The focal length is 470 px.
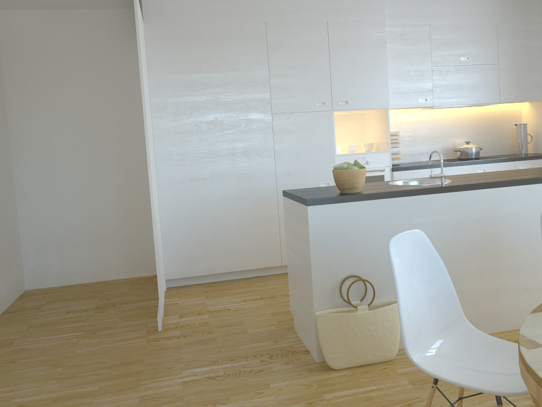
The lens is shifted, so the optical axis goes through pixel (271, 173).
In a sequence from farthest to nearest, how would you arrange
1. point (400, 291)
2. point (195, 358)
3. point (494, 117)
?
point (494, 117) > point (195, 358) > point (400, 291)

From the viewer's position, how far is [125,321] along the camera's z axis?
3.56m

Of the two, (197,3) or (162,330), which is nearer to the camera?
(162,330)

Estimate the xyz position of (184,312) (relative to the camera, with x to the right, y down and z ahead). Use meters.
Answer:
(-0.68, 1.09, 3.67)

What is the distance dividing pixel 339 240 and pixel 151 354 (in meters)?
1.40

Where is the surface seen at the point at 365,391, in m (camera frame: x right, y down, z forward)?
(0.48, 1.10, 2.36)

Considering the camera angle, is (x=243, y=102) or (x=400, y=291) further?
(x=243, y=102)

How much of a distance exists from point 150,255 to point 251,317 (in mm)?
1761

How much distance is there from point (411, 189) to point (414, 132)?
2.76 metres

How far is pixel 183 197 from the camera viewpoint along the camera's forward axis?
14.0ft

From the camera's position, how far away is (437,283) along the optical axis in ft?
6.16

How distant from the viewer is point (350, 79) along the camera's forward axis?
4.55 metres

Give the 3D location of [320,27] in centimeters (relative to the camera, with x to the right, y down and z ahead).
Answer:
(47, -139, 446)

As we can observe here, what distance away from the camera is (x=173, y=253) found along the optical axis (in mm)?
4282

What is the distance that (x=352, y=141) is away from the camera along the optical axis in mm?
5202

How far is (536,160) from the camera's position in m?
5.03

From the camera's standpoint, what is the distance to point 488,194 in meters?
2.88

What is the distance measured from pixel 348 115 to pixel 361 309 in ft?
9.70

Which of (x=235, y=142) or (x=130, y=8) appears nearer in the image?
(x=235, y=142)

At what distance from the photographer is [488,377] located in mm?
1568

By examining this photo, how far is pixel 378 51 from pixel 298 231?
2.47 m

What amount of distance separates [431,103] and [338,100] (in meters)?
1.13

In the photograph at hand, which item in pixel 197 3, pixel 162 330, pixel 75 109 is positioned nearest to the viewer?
pixel 162 330
